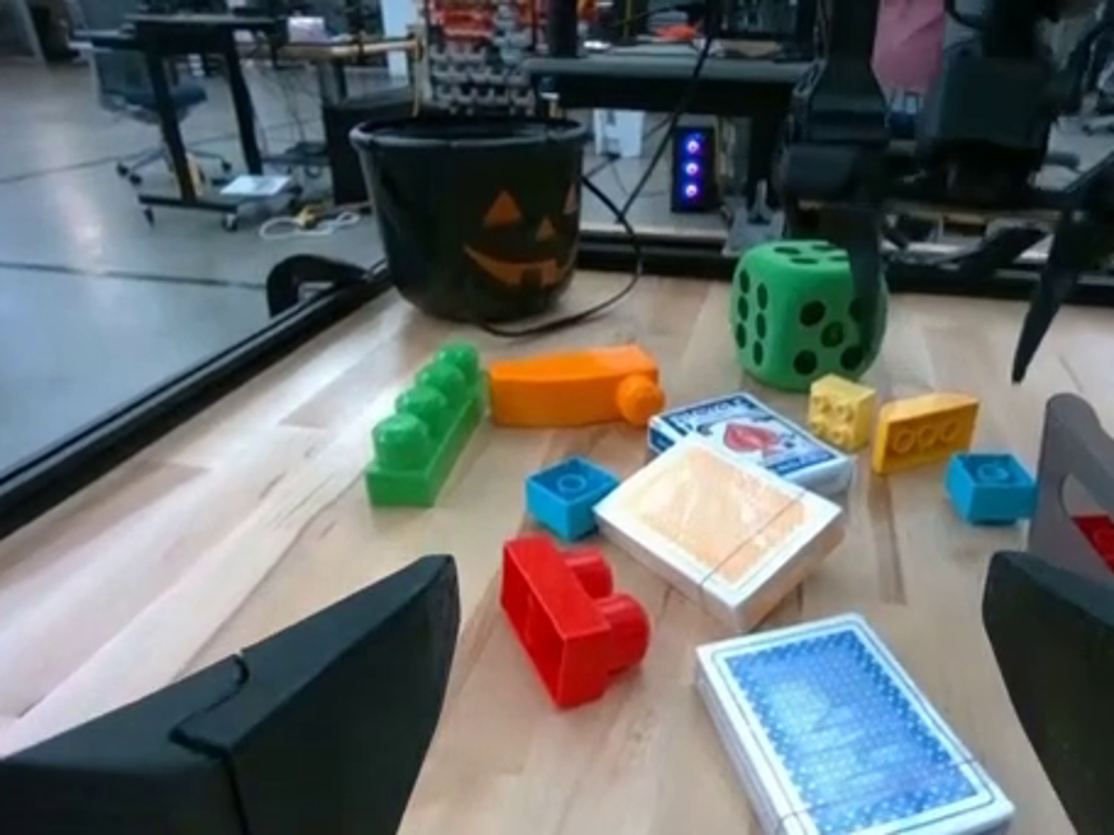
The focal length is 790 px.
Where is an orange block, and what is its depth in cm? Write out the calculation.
Location: (570, 389)
Edges: (489, 385), (658, 385)
Size in pixels = 658 - 489 = 169 px
Real size ≈ 9.8 cm
Distance = focal length × real size / size in pixels = 790 × 9.8 / 169 = 45.8 cm
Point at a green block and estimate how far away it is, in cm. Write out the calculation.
Location: (800, 316)
Edges: (731, 316), (885, 316)
Size in pixels = 885 - 731 = 154 px
Real size ≈ 10.4 cm
Distance = focal length × real size / size in pixels = 790 × 10.4 / 154 = 53.4 cm
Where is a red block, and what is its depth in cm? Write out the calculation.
Location: (582, 626)
Edges: (518, 639), (612, 587)
Size in pixels = √((612 - 518)² + (639 - 587)²) = 107 px
Real size ≈ 4.1 cm
Distance = focal length × real size / size in pixels = 790 × 4.1 / 107 = 30.3 cm
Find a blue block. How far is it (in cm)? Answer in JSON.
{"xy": [565, 489], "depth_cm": 37.1}
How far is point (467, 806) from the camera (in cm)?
24.9
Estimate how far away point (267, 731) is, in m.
0.065
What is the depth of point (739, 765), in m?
0.258
